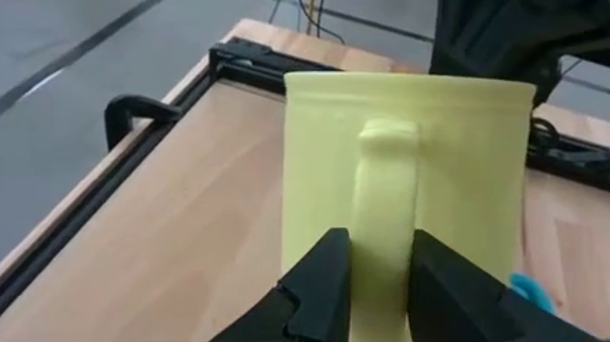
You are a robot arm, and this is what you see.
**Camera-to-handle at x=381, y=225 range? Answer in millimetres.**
97

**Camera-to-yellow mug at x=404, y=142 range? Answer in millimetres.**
95

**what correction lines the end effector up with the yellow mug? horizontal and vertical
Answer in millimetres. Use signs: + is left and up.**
-4, +27

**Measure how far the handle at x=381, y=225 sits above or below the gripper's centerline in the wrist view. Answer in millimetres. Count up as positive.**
+11

